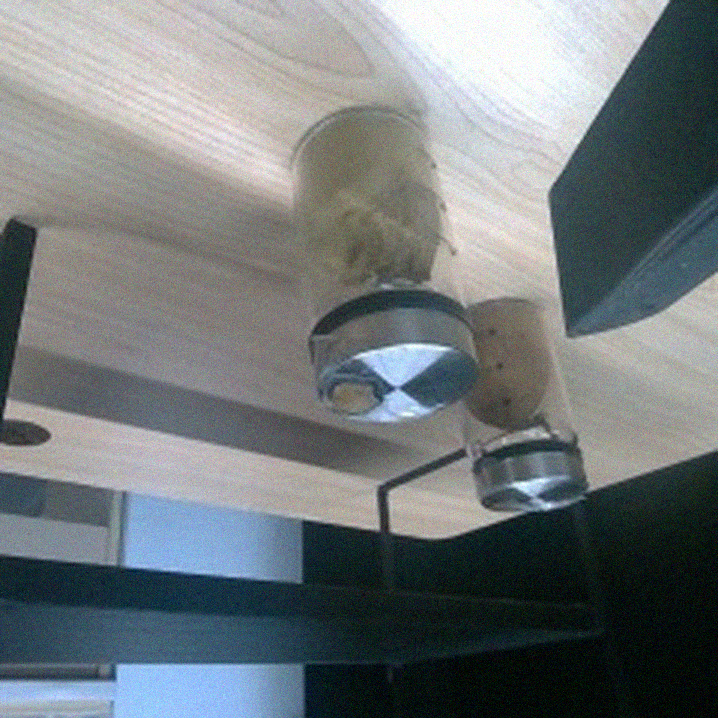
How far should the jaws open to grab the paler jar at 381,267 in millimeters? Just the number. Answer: 68
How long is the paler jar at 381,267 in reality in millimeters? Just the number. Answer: 149
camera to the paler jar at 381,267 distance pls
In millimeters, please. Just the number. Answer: 277
